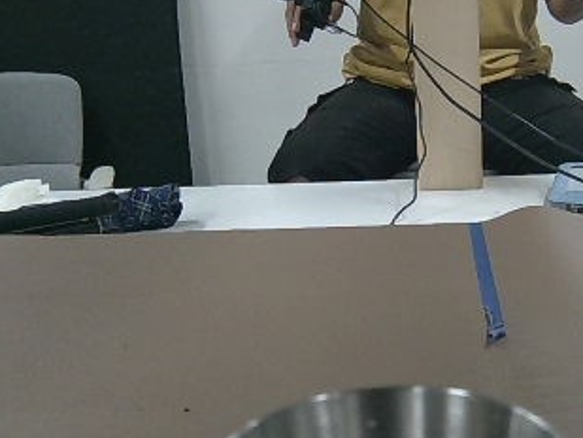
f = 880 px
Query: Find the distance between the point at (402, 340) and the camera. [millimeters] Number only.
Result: 459
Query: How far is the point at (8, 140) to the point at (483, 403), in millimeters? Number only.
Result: 2396
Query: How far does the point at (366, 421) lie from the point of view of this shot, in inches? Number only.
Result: 5.3
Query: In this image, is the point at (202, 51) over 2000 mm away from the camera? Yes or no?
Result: Yes.
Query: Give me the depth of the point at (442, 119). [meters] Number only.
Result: 1.246
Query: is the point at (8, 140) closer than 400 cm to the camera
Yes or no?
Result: Yes.
